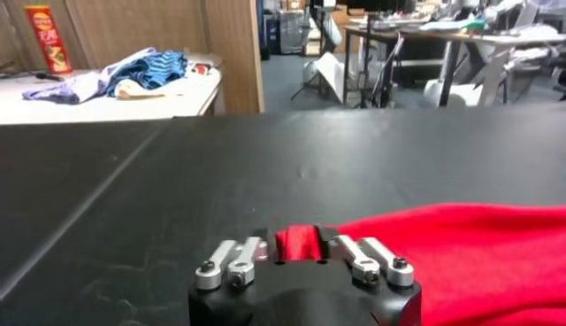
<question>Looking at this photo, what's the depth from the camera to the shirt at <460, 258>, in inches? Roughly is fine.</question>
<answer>approximately 10 in</answer>
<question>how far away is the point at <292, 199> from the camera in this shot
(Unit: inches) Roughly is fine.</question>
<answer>approximately 12 in</answer>
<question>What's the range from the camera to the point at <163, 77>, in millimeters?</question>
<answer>approximately 720 mm</answer>
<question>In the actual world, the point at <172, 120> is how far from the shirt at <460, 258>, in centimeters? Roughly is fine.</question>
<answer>approximately 50 cm</answer>
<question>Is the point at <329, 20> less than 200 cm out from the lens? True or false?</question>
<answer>false</answer>
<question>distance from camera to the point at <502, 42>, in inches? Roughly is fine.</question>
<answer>approximately 50 in</answer>
